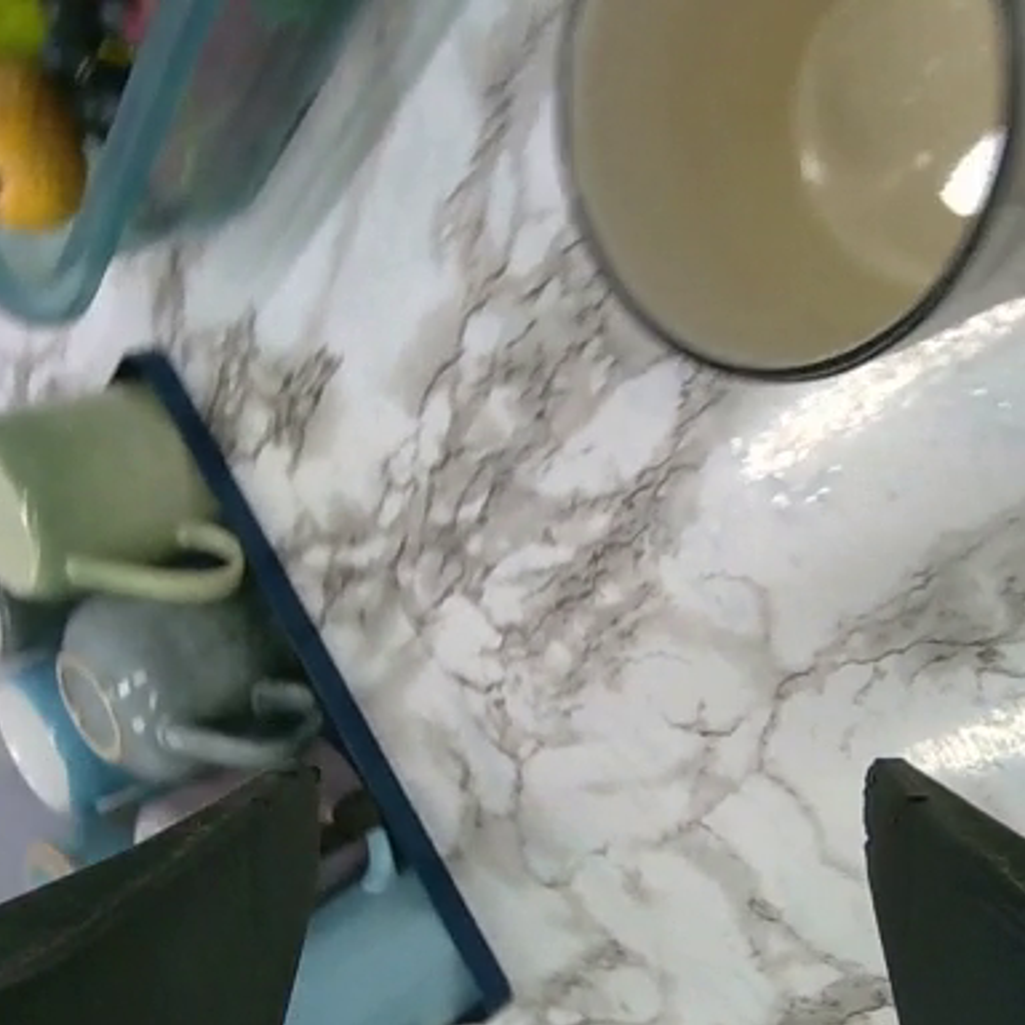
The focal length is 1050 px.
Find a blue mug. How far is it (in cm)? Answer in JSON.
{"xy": [52, 754], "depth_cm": 52.6}
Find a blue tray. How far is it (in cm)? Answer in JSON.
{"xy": [396, 967], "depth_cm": 47.3}
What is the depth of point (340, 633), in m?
0.481
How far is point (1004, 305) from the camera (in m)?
0.244
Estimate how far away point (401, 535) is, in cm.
42.4
